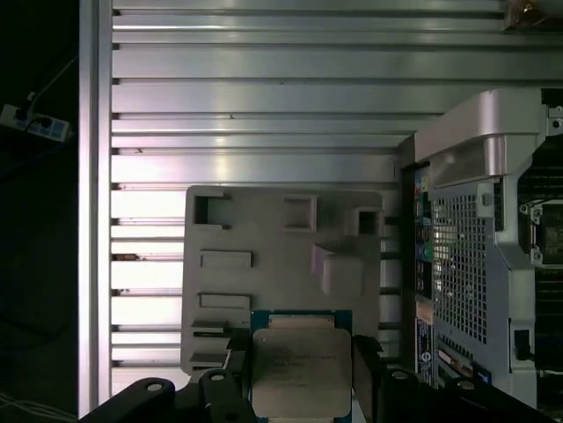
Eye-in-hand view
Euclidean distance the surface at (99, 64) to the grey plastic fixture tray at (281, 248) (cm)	29.2
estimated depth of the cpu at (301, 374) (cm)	15.0
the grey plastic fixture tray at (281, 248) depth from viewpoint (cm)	38.5
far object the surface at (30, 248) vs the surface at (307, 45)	surface at (30, 248)
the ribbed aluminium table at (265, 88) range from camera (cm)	39.3
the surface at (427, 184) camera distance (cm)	34.5
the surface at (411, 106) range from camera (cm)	39.4
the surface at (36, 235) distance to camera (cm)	118.0
